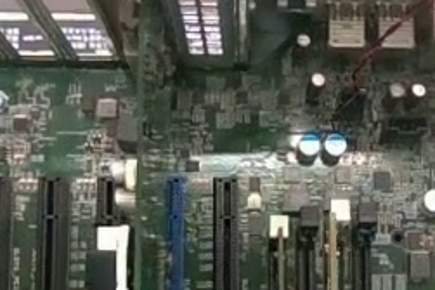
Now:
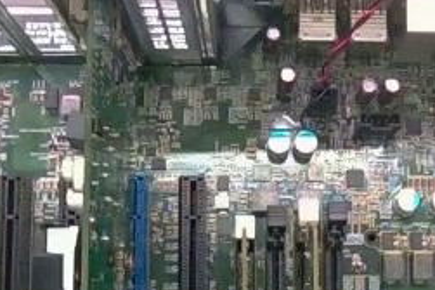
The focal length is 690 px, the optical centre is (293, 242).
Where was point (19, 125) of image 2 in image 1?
[56, 128]
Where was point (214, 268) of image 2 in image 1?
[246, 266]
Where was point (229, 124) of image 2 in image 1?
[260, 127]
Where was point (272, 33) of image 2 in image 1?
[303, 40]
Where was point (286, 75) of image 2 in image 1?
[317, 80]
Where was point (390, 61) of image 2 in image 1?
[416, 67]
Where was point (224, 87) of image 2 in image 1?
[255, 91]
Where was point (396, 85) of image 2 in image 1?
[422, 90]
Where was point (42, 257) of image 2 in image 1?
[95, 254]
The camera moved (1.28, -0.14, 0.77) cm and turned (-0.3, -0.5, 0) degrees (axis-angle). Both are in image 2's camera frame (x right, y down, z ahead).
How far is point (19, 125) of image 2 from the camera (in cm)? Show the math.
In image 1: (56, 128)
Lens distortion: small
Without the rotation = (56, 128) rotated by (0.3, 0.5, 0) degrees = (63, 125)
Parallax in x = 63 − 19 = 44 px
Pixels from centre = 63 − 293 = -230 px
Depth = (focal length × move right − pixels from centre × move ahead) / parallax = (690 × 1.28 − (-230) × 0.77) / 44 = (883.2 − (-177.1)) / 44 = 1060.3 / 44 = 24.1 cm
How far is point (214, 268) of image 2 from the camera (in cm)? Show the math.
In image 1: (246, 266)
Lens distortion: small
Without the rotation = (246, 266) rotated by (0.3, 0.5, 0) degrees = (252, 262)
Parallax in x = 252 − 214 = 38 px
Pixels from centre = 252 − 293 = -41 px
Depth = (focal length × move right − pixels from centre × move ahead) / parallax = (690 × 1.28 − (-41) × 0.77) / 38 = (883.2 − (-31.57)) / 38 = 914.77 / 38 = 24.1 cm
